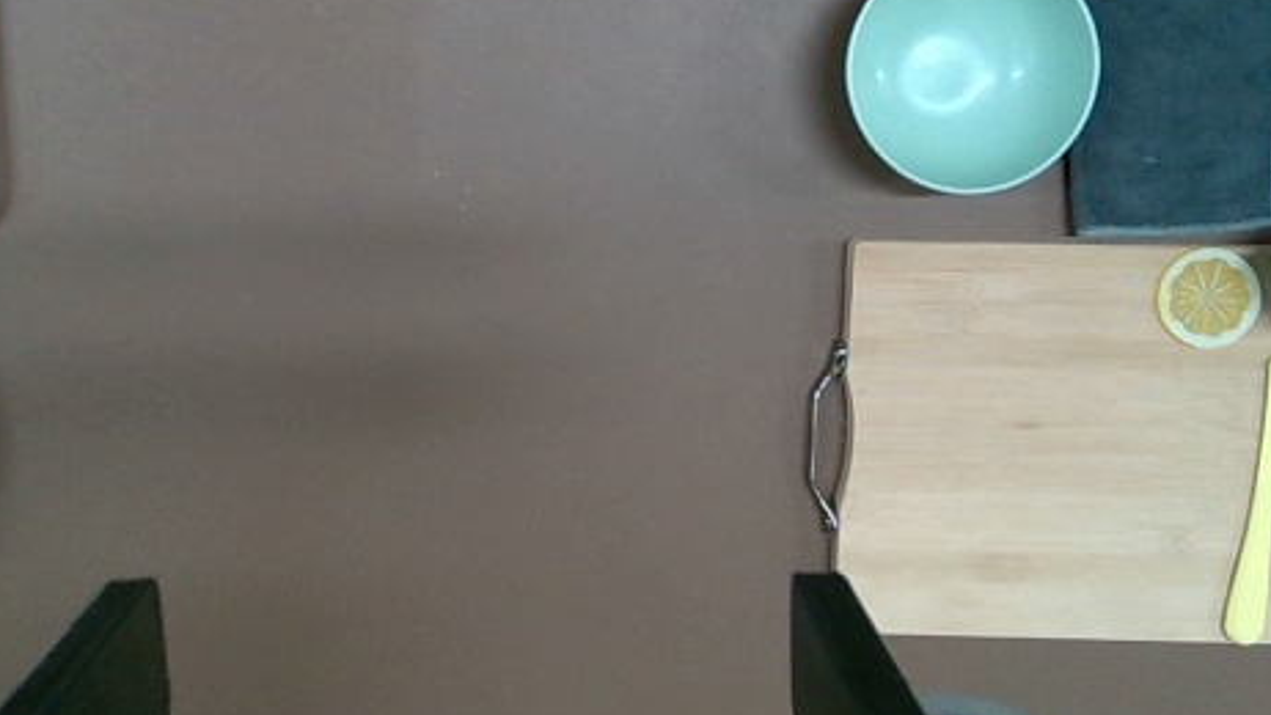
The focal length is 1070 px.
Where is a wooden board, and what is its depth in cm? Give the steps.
Pixel: (1049, 455)
Edges: (1122, 639), (1133, 246)
Span in pixels = √((1133 - 1122)² + (639 - 246)²) = 393 px
Physical span ≈ 23.6 cm
Distance from the camera = focal length · physical span / span in pixels = 1070 · 23.6 / 393 = 64.3 cm
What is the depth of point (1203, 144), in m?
0.608
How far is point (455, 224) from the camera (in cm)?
62.2
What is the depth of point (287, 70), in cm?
61.5
